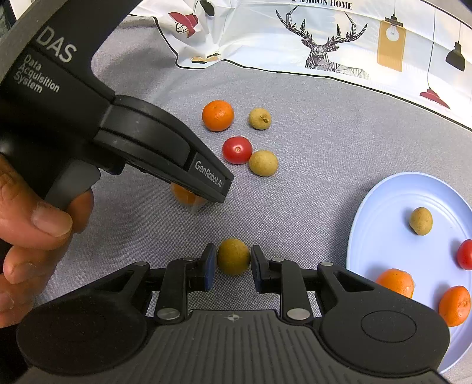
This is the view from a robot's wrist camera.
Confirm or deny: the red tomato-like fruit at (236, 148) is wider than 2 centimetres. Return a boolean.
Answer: True
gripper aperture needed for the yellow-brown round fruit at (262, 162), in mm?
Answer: 29 millimetres wide.
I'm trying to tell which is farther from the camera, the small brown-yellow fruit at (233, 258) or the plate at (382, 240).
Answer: The plate, I'd say.
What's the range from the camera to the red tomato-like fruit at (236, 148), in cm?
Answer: Its depth is about 22 centimetres.
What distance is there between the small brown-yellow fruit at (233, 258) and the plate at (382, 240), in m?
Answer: About 0.14 metres, straight-line.
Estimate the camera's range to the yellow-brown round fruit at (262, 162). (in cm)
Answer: Maybe 21 centimetres.
